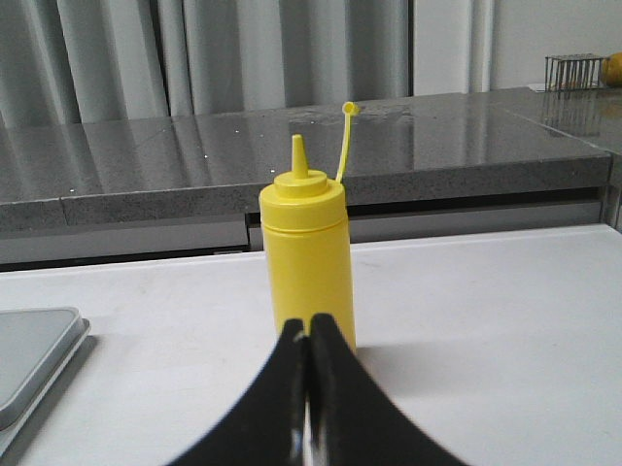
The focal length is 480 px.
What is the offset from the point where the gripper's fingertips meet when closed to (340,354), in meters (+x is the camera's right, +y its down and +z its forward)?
(0.003, -0.006, -0.024)

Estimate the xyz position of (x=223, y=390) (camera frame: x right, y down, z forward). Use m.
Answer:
(-0.069, 0.138, 0.393)

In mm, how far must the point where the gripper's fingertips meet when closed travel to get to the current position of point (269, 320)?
375

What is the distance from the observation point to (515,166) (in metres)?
0.58

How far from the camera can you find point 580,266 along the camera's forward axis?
528 millimetres

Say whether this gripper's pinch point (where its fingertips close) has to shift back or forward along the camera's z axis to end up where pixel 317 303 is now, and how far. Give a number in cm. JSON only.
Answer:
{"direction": "forward", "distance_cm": 21.9}

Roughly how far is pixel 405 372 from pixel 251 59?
97.3cm

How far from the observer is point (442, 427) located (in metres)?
0.34

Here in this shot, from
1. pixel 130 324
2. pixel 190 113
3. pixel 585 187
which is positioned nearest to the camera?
pixel 130 324

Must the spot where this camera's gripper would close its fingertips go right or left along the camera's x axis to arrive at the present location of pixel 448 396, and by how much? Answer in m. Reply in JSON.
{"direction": "right", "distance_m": 0.103}

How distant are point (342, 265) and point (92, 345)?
0.927ft

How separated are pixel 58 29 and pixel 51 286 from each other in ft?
2.61

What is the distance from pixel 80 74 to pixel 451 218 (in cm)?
95.8

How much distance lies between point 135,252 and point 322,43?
76.4 centimetres

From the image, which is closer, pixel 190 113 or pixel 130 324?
pixel 130 324

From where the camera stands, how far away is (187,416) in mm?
371

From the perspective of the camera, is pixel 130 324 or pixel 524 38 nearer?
pixel 130 324

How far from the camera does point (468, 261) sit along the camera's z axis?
0.56 m

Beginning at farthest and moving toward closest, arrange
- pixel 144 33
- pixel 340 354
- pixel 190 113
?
pixel 190 113, pixel 144 33, pixel 340 354

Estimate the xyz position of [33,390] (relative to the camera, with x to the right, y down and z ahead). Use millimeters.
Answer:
(-213, 132, 376)

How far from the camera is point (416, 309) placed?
0.48 metres

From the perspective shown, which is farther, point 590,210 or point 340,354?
point 590,210

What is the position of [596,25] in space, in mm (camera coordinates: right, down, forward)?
(657, -447, 1098)

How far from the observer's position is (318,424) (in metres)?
0.09

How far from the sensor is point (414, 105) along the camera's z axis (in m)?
1.04

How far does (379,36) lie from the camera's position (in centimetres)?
115.6

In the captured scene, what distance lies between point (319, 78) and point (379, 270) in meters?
0.78
